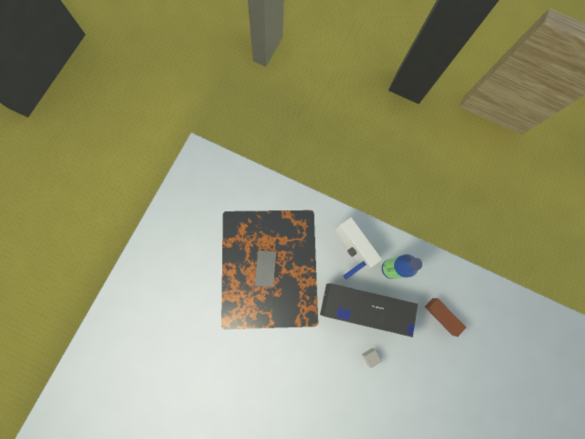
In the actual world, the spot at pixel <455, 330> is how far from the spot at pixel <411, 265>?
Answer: 27.9cm
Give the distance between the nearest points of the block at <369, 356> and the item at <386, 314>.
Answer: 5.4cm
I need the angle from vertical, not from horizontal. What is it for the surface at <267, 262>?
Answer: 90°
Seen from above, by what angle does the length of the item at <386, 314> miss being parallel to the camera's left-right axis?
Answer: 13°
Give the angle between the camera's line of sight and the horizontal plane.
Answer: 78°
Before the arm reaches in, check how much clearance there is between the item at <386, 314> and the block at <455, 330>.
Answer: 4.9cm
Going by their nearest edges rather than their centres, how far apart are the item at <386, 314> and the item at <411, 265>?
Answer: 5.5cm
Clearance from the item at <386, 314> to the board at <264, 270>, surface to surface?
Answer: 14.3cm
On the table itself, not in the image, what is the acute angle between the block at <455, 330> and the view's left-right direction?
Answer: 47°
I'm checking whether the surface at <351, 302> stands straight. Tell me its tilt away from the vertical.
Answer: 90°
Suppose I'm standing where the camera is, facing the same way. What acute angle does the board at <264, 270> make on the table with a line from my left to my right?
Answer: 86°
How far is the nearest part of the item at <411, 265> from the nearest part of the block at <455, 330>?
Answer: 10.9cm
